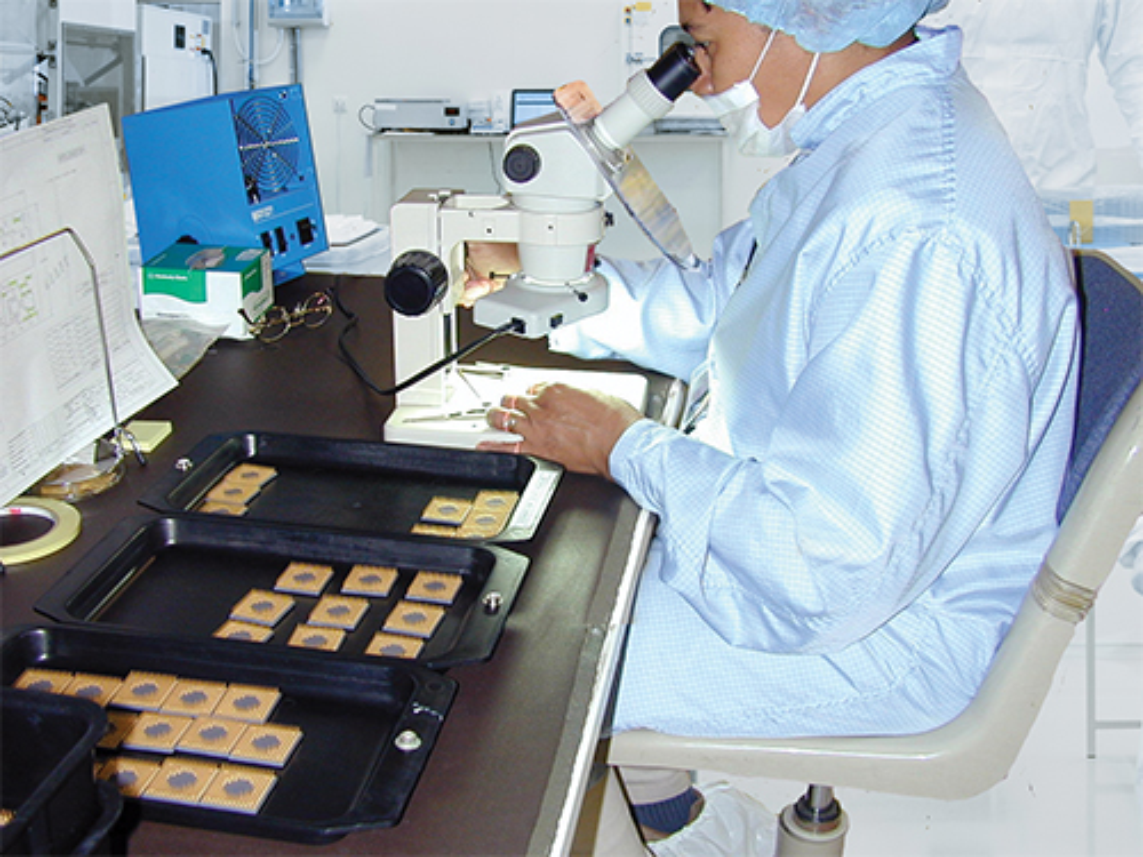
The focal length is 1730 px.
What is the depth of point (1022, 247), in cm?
126.2
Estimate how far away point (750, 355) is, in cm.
135.9
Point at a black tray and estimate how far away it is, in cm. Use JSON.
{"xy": [257, 556], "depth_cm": 129.3}
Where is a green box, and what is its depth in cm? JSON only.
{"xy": [209, 286], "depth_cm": 171.6}
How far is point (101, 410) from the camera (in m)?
1.405
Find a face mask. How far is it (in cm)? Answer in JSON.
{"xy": [748, 115], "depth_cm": 144.5}
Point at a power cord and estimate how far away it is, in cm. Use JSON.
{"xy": [428, 369], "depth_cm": 146.4}
